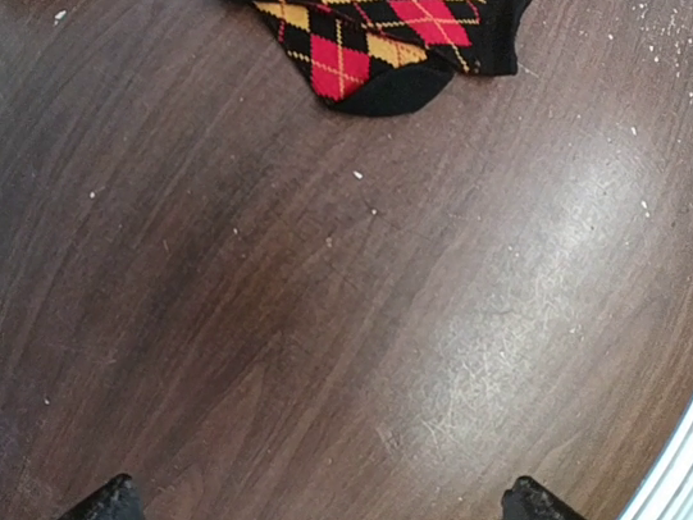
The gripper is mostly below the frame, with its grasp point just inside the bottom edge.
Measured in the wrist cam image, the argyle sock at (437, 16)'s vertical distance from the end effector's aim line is one hundred forty-two millimetres up.
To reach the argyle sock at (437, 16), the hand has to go right.
